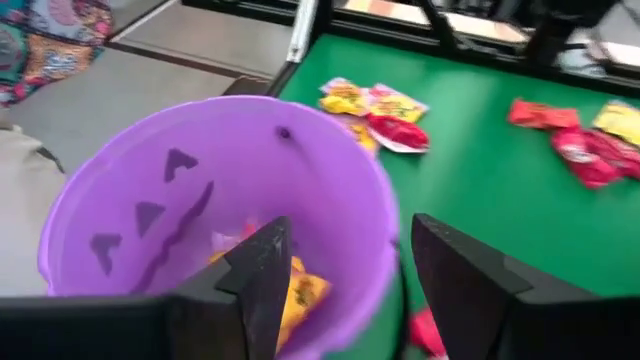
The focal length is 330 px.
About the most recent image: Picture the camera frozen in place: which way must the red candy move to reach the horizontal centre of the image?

left

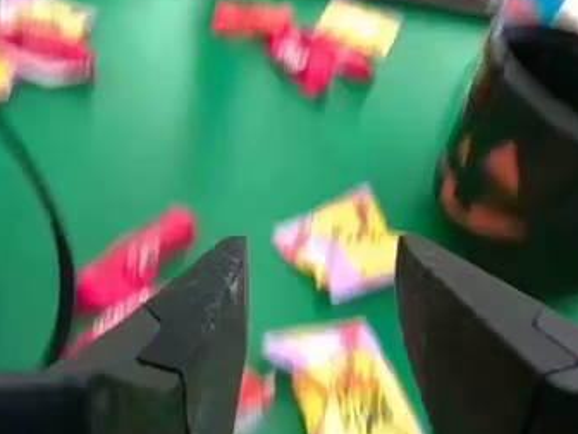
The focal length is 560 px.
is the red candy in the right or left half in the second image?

left

